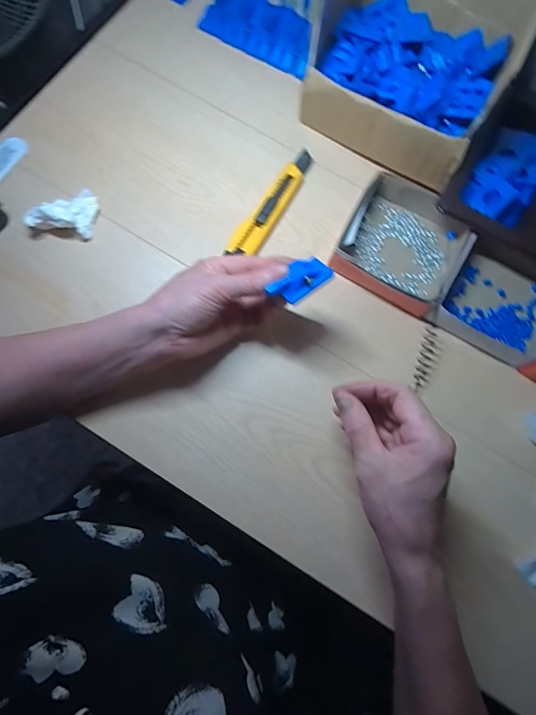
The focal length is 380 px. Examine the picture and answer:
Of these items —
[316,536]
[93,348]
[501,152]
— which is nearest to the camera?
[93,348]

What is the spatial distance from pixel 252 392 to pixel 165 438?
0.097m

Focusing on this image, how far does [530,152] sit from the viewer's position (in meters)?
0.442

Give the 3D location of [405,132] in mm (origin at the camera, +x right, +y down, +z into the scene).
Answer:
(145, -236, 403)

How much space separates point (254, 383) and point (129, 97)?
372 millimetres

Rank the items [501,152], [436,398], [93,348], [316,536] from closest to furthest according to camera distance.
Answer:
[93,348], [316,536], [436,398], [501,152]

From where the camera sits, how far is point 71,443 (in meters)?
1.053

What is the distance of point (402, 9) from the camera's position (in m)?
0.434

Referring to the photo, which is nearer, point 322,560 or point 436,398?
point 322,560

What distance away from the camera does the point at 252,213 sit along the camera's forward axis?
0.424 metres

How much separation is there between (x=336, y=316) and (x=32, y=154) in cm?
39.1

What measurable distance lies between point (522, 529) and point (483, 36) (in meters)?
0.516

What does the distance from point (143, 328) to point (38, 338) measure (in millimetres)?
96

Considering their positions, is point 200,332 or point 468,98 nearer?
point 200,332

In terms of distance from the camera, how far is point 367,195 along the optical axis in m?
0.416

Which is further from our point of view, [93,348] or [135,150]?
[135,150]

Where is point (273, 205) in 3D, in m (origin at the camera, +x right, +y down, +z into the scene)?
(0.006, -0.169, 0.427)

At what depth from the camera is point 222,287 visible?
12.78 inches

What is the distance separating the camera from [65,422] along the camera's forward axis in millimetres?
1057

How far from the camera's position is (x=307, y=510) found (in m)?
0.368

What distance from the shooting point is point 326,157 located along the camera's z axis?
0.461 meters

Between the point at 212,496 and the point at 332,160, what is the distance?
401mm

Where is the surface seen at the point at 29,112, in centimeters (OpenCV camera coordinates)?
(-28.0, -28.7, 45.1)
